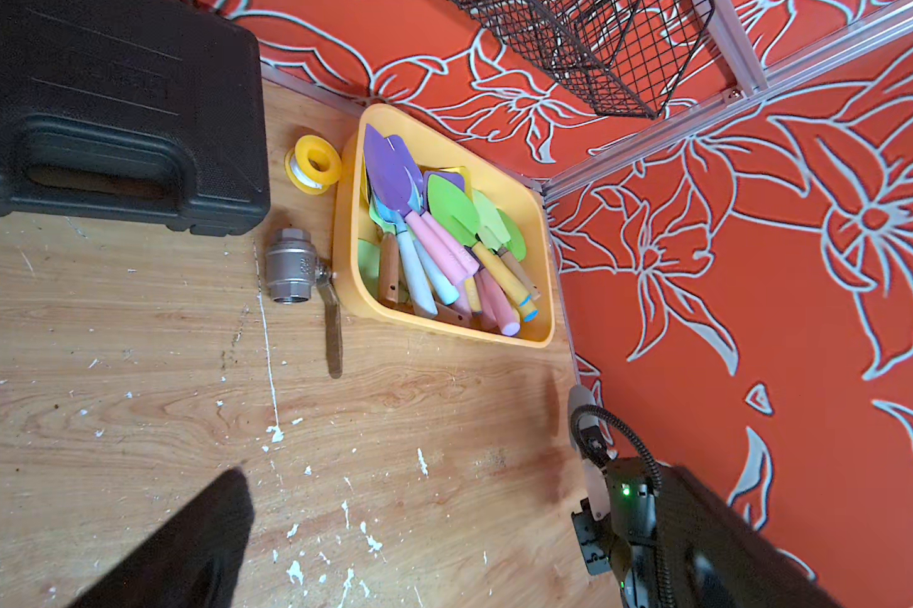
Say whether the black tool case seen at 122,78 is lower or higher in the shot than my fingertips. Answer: In the shot, the black tool case seen at 122,78 appears higher than the fingertips.
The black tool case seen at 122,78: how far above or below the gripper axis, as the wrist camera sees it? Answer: 52 millimetres up in the wrist view.
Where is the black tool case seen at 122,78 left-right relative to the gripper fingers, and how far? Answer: From here, 251 millimetres to the left.
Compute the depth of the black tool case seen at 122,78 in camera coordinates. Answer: That's 321 millimetres.
